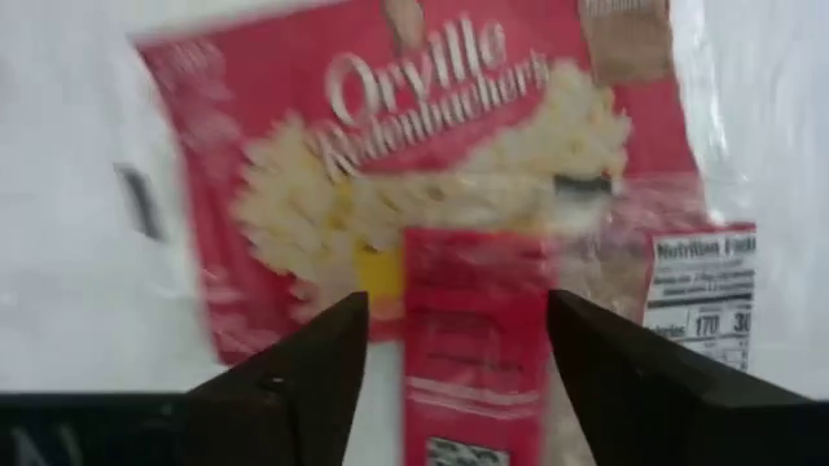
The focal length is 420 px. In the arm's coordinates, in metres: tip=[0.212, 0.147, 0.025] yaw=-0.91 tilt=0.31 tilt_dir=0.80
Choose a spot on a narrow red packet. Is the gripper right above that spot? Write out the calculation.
Narrow red packet: pixel (474, 338)
Where the gripper would land: (456, 304)
Error right in the image: about 0.005 m
Error up in the image: about -0.009 m
Image right, in the arm's axes = (cos(yaw), sin(yaw)) = (cos(-0.91), sin(-0.91)) = (0.614, -0.790)
Image up, in the arm's axes = (-sin(yaw), cos(yaw)) = (0.790, 0.614)
Move = error right * image right + error up * image up = 0.005 * (0.614, -0.790) + (-0.009) * (0.790, 0.614) = (-0.004, -0.009) m
Goal = tip + move = (0.212, 0.147) + (-0.004, -0.009) = (0.208, 0.138) m
Length of the move = sqrt((-0.004)^2 + (-0.009)^2) = 0.010 m
Lined up (within 0.02 m)? 0.010 < 0.02, so yes
